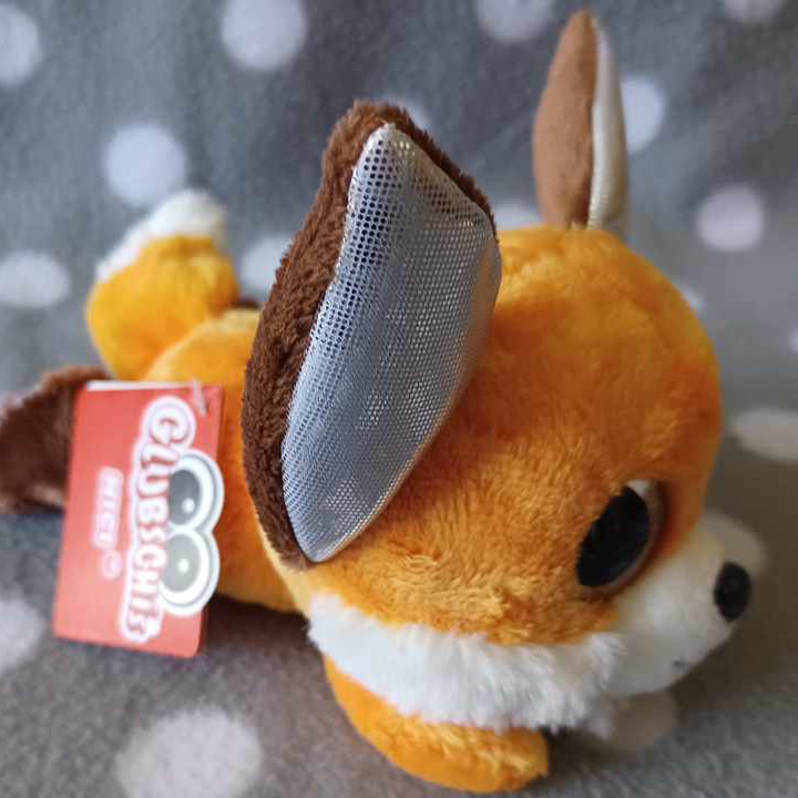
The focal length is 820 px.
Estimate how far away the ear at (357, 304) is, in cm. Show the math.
Edge pixels: (443, 152), (280, 556)
Real size ≈ 7.0 cm
Apparent size = √((443 - 280)² + (556 - 152)²) = 436 px
Depth = focal length · real size / apparent size = 820 · 7.0 / 436 = 13.2 cm
